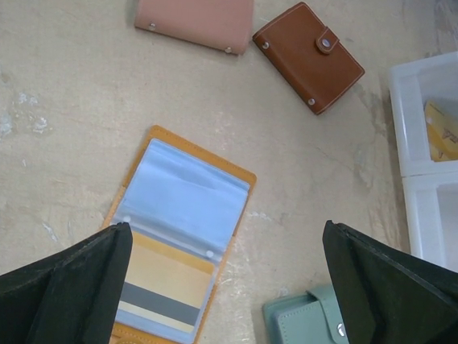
Prompt: To centre the green wallet @ (303, 317) in the shot, which way should the camera pan, right or left?
Response: Right.

Prompt: If a tool sweeps the green wallet @ (303, 317) leftward in the camera image, does the green wallet @ (303, 317) get closer to the thin credit card @ (165, 291)?
Response: Yes.

Prompt: Which has fewer pixel columns between it and the image's left edge: the brown wallet @ (295, 41) or the thin credit card @ (165, 291)?
Response: The thin credit card.

Prompt: If a printer prints this photo starting from its top edge, which of the thin credit card @ (165, 291) or the brown wallet @ (295, 41) gets printed first?
Response: The brown wallet.

